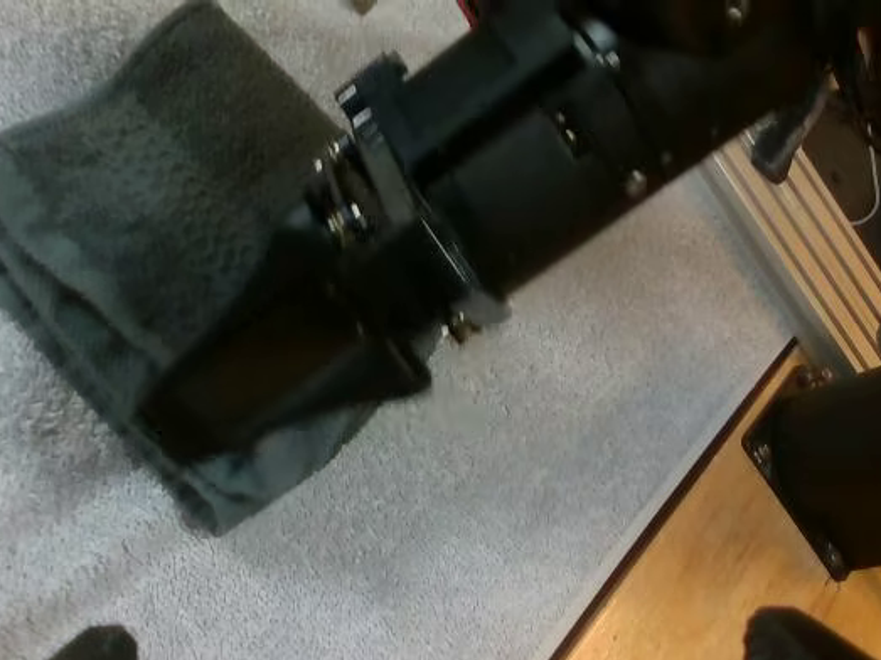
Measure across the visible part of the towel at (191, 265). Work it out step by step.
Physical size ≈ 12.1 cm
Opposite edges: (68, 376), (326, 144)
Size in the image = √((326 − 68)² + (376 − 144)²) = 347 px
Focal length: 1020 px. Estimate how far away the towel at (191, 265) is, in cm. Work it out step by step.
Depth = focal length × physical size ÷ size in the image = 1020 × 12.1 ÷ 347 = 35.6 cm
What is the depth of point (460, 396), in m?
0.404
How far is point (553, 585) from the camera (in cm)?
40.6
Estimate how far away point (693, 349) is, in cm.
48.7
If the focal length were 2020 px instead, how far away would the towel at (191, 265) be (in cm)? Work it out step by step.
Depth = focal length × physical size ÷ size in the image = 2020 × 12.1 ÷ 347 = 70.4 cm
